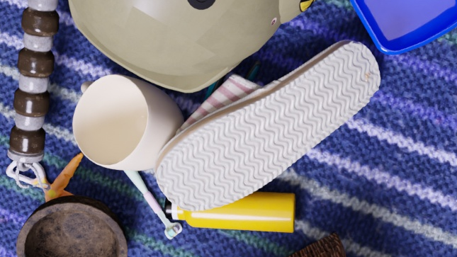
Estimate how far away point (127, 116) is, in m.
0.663
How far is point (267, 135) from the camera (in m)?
0.666
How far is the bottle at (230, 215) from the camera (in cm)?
72.4
